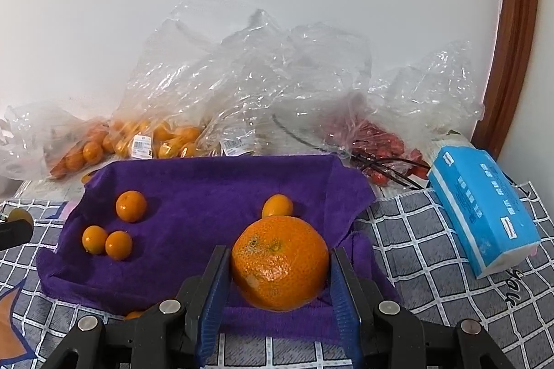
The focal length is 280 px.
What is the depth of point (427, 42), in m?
0.393
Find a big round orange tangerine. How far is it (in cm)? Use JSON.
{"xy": [131, 204], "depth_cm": 31.0}
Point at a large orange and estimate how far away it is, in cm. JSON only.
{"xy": [280, 258], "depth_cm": 10.3}
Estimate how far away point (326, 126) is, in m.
0.348
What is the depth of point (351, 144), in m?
0.361
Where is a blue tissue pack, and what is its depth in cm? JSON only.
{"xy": [496, 231], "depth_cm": 21.4}
